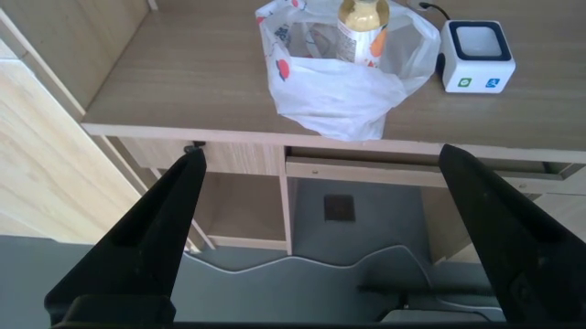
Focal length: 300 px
1. Could you check which is nearer to the camera, the spot at pixel (515,295) or the spot at pixel (70,183)?
The spot at pixel (515,295).
2. which is nearer, the spot at pixel (509,290) or the spot at pixel (147,120)
The spot at pixel (509,290).
3. how much behind the spot at pixel (63,310) is the spot at pixel (29,259)
Report lengths in cm. Round it. Spell it out.
One hundred centimetres.
4. What's the camera's distance to the spot at pixel (81,140) in cm? Round it. Spell it out.
Fifty-two centimetres.
5. How far do you reckon the spot at pixel (509,290) is from the spot at pixel (29,259) in cm? Round it. Spell it out.
One hundred forty-two centimetres.
